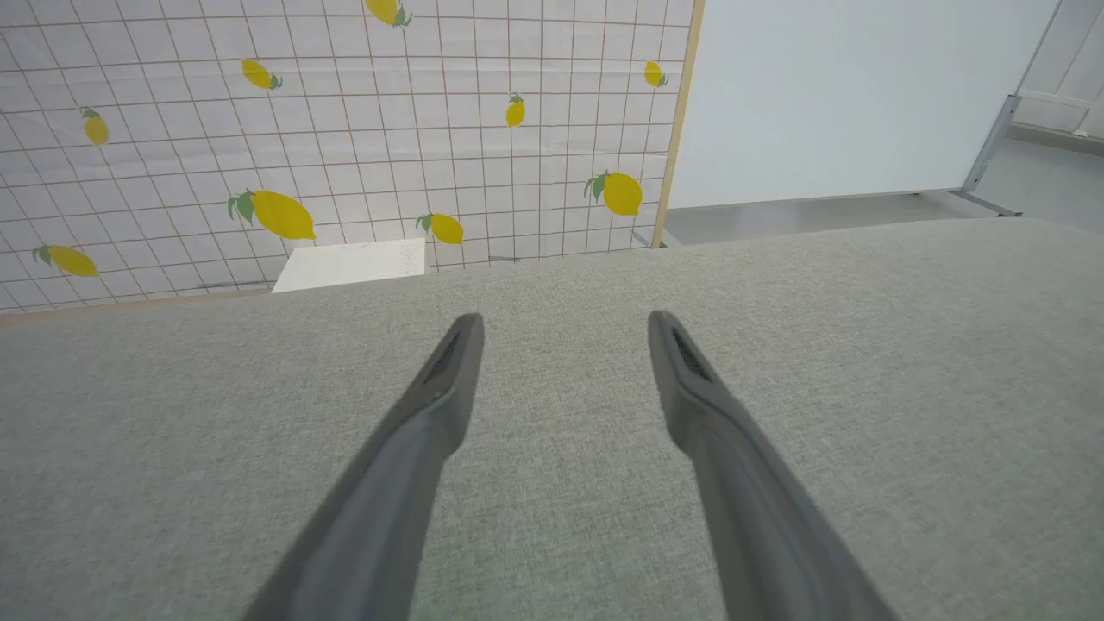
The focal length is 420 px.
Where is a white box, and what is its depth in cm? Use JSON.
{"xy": [353, 262], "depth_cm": 69.5}
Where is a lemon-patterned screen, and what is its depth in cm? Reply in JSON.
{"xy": [301, 128], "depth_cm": 62.1}
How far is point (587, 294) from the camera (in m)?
0.254
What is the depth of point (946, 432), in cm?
16.7
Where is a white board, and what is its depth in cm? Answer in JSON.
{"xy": [846, 93], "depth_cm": 101.9}
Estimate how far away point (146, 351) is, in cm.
20.5
